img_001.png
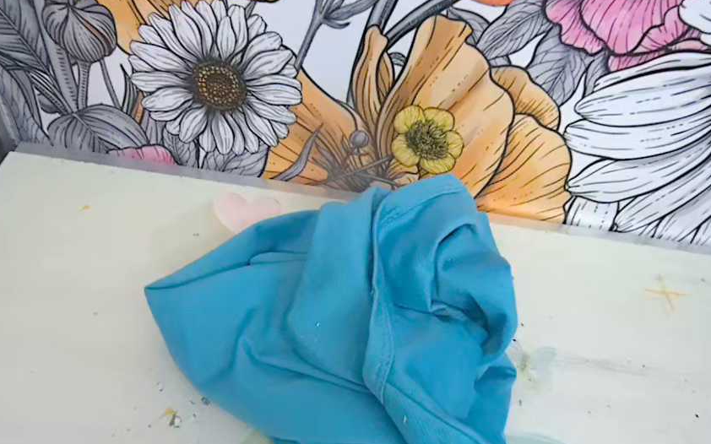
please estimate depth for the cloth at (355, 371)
0.296 m.
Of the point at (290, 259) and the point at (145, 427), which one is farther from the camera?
Farther: the point at (290, 259)
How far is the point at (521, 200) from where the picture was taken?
The depth is 0.499 m.
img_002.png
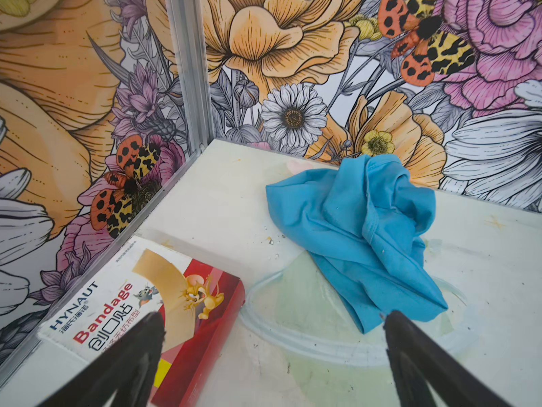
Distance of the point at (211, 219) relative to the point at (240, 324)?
The distance is about 0.143 m.
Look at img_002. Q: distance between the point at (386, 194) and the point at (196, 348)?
approx 0.250 m
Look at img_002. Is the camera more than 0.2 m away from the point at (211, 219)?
Yes.
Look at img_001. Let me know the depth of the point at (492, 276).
Looks like 0.300 m.
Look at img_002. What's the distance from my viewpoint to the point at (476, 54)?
Around 0.309 m.
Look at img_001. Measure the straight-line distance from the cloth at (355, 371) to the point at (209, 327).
It comes to 0.085 m.
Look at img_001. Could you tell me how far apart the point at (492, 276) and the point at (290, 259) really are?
Estimated: 0.134 m.
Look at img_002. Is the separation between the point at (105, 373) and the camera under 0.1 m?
Yes.
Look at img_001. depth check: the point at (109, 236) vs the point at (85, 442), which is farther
Probably the point at (109, 236).
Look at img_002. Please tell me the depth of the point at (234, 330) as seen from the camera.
The camera is 0.239 m from the point at (234, 330).
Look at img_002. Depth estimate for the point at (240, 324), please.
That's 0.242 m.
